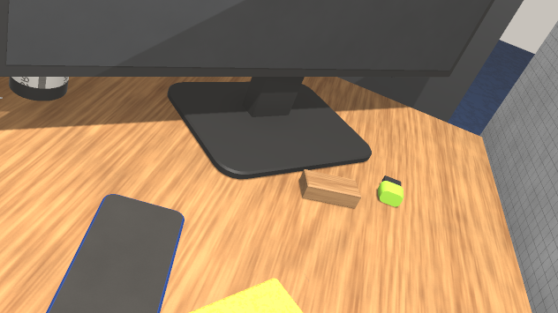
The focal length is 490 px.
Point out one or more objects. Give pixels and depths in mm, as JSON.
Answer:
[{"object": "block", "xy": [329, 189], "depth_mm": 500}, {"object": "plug", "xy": [390, 191], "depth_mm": 537}, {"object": "phone", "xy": [114, 281], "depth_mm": 343}]

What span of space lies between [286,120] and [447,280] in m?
0.250

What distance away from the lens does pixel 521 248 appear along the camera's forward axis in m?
0.547

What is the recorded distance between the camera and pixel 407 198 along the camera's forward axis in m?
0.569

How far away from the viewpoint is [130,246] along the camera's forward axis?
1.219ft

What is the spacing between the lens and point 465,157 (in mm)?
706

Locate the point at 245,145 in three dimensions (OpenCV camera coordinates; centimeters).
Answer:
(-3.6, -1.2, 52.6)

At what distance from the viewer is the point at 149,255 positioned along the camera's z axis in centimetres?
37.1

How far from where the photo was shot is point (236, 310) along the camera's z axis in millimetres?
326

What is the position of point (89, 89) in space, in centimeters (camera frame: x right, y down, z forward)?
(-20.7, -7.3, 52.8)

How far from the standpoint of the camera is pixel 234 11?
0.453 meters

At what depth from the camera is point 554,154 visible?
55.6cm

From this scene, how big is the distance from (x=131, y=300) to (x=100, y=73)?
7.78 inches

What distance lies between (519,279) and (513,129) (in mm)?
243
